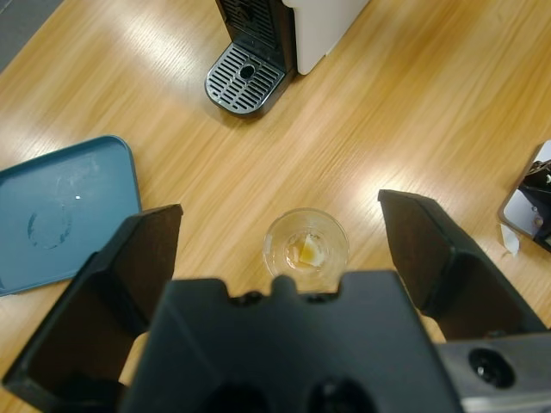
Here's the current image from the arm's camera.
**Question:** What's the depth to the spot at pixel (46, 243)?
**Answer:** about 0.325 m

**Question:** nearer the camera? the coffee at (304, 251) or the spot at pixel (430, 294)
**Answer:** the spot at pixel (430, 294)

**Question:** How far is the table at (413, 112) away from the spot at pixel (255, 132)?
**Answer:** about 0.189 m

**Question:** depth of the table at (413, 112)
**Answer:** about 0.299 m

